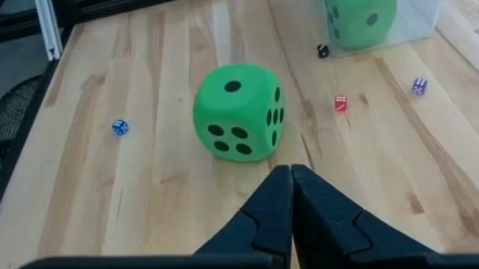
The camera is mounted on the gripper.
Question: Would reaching the bright green die located at (238, 99) require the gripper fingertips to move farther than 18 centimetres in a straight line?
A) Yes
B) No
Answer: A

Question: If the gripper moves 20 centimetres forward, will its fingertips overshoot the small blue die located at (120, 126)?
A) No
B) Yes
Answer: A

Question: Quick one: left or right to line the gripper up with the small blue die located at (120, 126)?
A) right
B) left
Answer: B

